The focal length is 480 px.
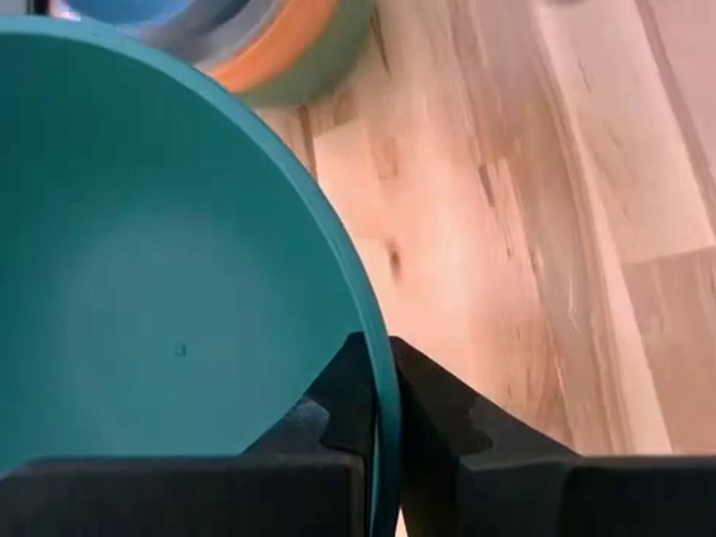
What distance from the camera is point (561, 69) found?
0.30 meters

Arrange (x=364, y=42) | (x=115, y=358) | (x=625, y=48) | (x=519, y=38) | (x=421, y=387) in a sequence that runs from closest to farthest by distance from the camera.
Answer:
1. (x=421, y=387)
2. (x=115, y=358)
3. (x=625, y=48)
4. (x=519, y=38)
5. (x=364, y=42)

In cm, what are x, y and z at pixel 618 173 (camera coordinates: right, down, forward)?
(14.4, -5.3, 27.5)

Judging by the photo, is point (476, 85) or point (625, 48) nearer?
point (625, 48)

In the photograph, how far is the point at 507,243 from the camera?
0.971 feet

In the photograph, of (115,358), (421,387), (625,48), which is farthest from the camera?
(625,48)

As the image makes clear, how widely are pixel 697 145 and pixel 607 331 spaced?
108 mm

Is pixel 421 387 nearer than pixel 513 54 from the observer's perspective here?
Yes

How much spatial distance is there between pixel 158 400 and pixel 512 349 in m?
0.21

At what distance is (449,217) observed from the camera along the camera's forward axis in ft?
1.03

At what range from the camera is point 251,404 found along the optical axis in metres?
0.14

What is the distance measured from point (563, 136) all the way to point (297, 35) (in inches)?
6.66

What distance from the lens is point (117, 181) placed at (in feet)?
0.43

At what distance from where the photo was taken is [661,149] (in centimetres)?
26.7

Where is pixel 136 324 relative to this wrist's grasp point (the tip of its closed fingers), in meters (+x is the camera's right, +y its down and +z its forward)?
(-0.072, -0.003, 0.034)

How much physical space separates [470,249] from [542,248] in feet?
0.14

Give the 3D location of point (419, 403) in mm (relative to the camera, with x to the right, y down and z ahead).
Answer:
(9, 21, 74)

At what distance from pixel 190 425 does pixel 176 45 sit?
9.13 inches

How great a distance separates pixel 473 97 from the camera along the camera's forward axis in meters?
0.32

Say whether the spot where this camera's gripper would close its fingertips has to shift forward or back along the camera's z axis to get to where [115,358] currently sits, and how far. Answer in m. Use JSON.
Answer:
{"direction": "forward", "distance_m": 0.036}

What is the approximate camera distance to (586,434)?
261mm

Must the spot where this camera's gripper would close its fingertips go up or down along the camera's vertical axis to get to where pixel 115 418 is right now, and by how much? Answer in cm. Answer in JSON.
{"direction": "down", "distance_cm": 2.7}

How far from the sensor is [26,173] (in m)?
0.13

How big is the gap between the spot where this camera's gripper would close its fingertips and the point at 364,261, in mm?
229

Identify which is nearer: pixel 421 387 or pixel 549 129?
pixel 421 387

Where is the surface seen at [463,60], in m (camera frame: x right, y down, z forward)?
(0.070, -0.139, 0.328)

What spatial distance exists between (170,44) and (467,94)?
0.19m
